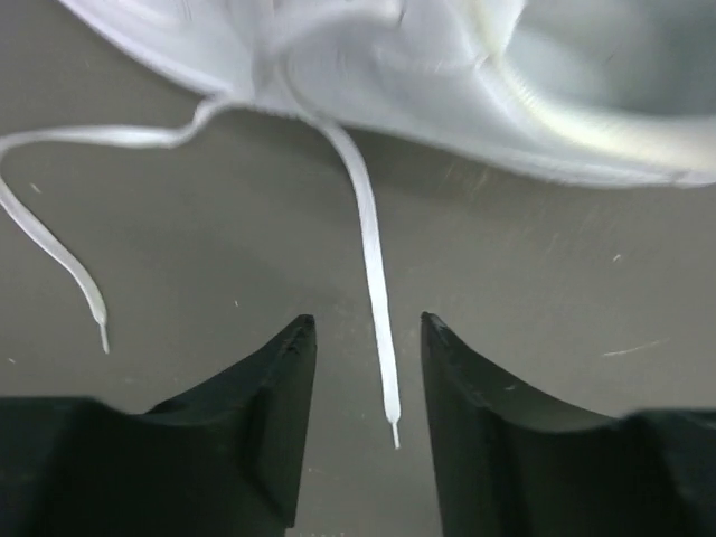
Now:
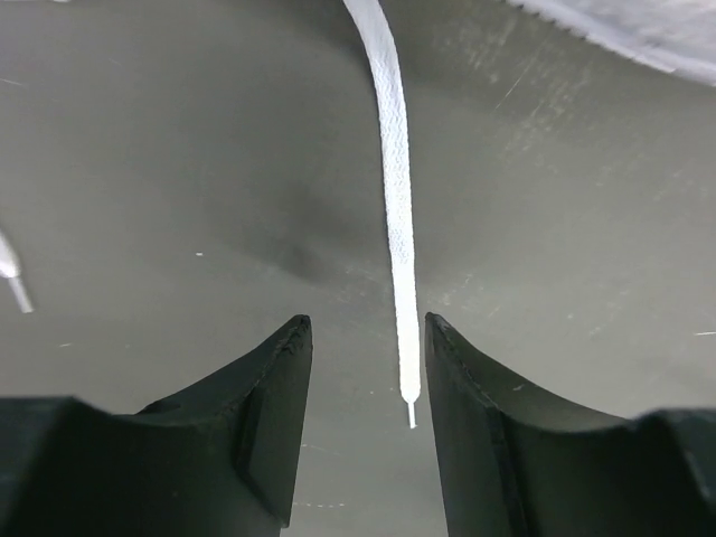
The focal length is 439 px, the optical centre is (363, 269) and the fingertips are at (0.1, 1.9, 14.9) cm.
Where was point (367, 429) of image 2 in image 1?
[360, 449]
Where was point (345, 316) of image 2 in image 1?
[340, 348]
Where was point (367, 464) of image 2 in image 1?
[361, 487]
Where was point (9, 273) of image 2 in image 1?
[100, 320]
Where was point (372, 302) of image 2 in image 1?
[360, 337]
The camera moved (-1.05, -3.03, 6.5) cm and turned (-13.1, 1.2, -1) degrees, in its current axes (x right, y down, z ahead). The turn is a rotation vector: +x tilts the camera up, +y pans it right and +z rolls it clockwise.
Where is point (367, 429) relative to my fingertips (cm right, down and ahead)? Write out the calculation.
Same point in image 1: (360, 449)
Lens distortion: small
With the camera's turn undone = (360, 449) rotated by (13.1, -1.2, 1) degrees = (349, 340)
Shift in y = 340 - 429 = -89 px
Pixels from centre = 340 - 269 = 71 px
Depth = (focal length * move down - pixels from centre * move ahead) / shift = (439 * (-3.03) - 71 * 6.5) / (-89) = (-1330.17 - 461.5) / (-89) = -1791.67 / (-89) = 20.1 cm
Right of the camera = (x - centre x) * depth / focal length = (367 - 363) * 20.1 / 439 = 0.2 cm
Down from the camera = (y - centre y) * depth / focal length = (429 - 269) * 20.1 / 439 = 7.3 cm
Offset = (right, down, depth) - fingertips = (0.2, 7.3, 20.1) - (0.1, 1.9, 14.9) = (0.1, 5.4, 5.2) cm
Is that point where the fingertips would close? no
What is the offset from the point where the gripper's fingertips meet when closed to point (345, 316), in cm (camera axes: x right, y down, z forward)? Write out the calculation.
Same point in image 1: (340, 348)
Lens distortion: small
With the camera's turn undone = (340, 348) rotated by (13.1, -1.2, 1) degrees = (331, 246)
Shift in y = 246 - 316 = -70 px
Pixels from centre = 246 - 269 = -23 px
Depth = (focal length * move down - pixels from centre * move ahead) / shift = (439 * (-3.03) - (-23) * 6.5) / (-70) = (-1330.17 - (-149.5)) / (-70) = -1180.67 / (-70) = 16.9 cm
Right of the camera = (x - centre x) * depth / focal length = (345 - 363) * 16.9 / 439 = -0.7 cm
Down from the camera = (y - centre y) * depth / focal length = (316 - 269) * 16.9 / 439 = 1.8 cm
Offset = (right, down, depth) - fingertips = (-0.7, 1.8, 16.9) - (0.1, 1.9, 14.9) = (-0.8, -0.1, 2.0) cm
Is that point where the fingertips would close? maybe
